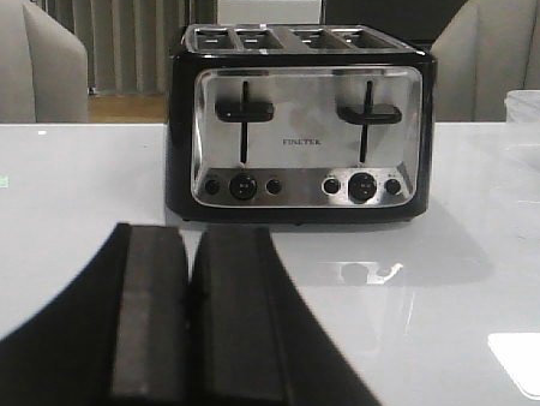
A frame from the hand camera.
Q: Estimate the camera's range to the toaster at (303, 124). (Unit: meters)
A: 0.560 meters
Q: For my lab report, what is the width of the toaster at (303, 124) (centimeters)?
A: 25.2 centimeters
